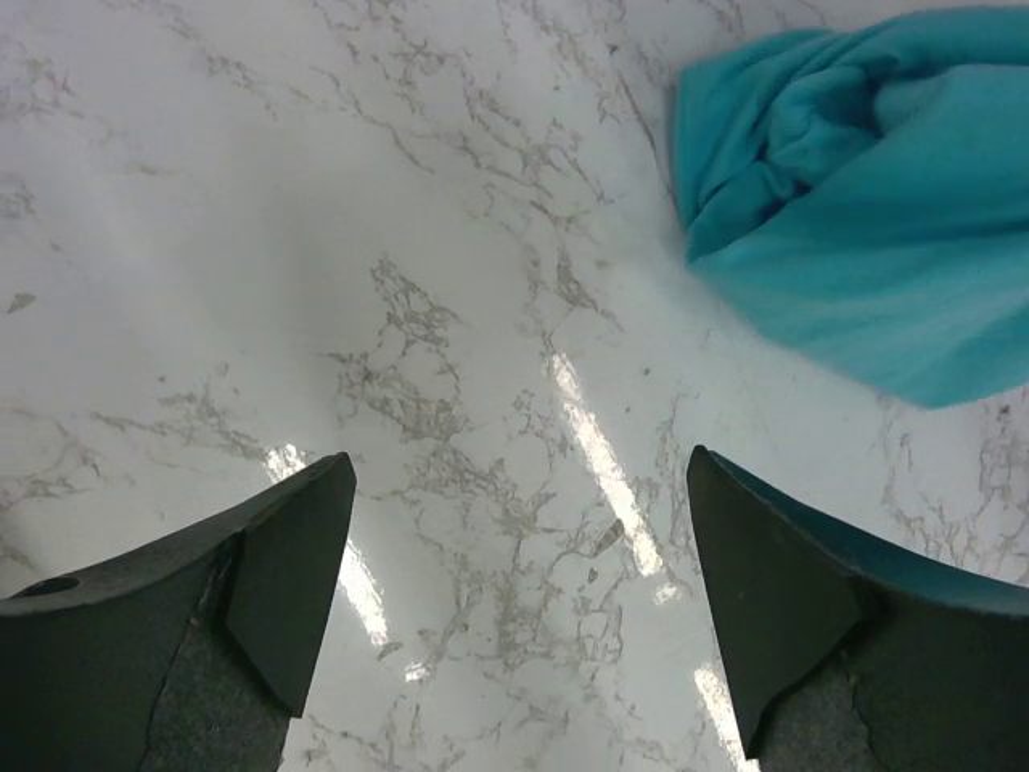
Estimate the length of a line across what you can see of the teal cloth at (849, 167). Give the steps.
Physical size ≈ 16.4 cm
Endpoints: (849, 34), (849, 375)
Apparent size = 375 - 34 = 341 px
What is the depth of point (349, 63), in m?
0.287
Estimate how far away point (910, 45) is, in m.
0.243
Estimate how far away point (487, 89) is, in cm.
30.4
